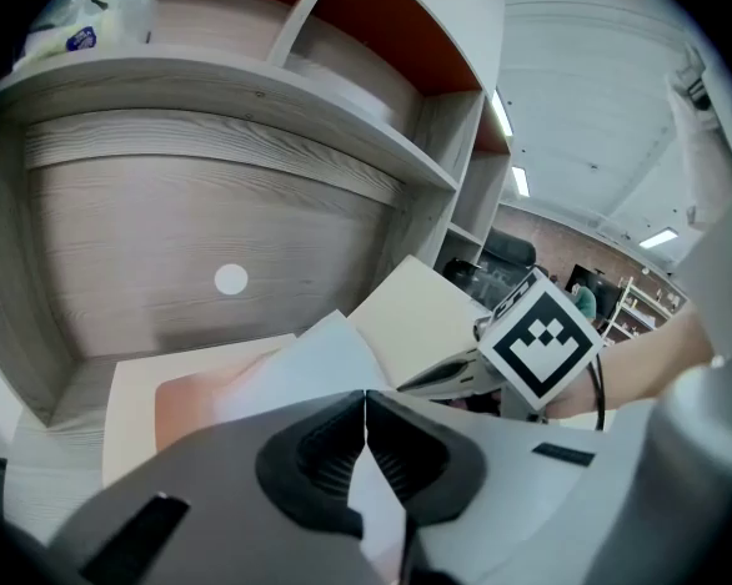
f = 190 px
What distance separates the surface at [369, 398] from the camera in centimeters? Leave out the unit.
9.6
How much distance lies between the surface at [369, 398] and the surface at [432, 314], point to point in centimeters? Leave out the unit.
21.7
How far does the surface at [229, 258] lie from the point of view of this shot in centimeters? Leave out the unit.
23.6
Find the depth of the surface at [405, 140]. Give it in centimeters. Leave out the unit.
18.0
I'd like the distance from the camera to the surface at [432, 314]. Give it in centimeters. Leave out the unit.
28.5
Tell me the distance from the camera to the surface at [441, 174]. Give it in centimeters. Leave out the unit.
24.3
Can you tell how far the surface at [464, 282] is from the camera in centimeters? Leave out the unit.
41.3
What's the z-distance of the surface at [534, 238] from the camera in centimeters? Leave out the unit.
364.5
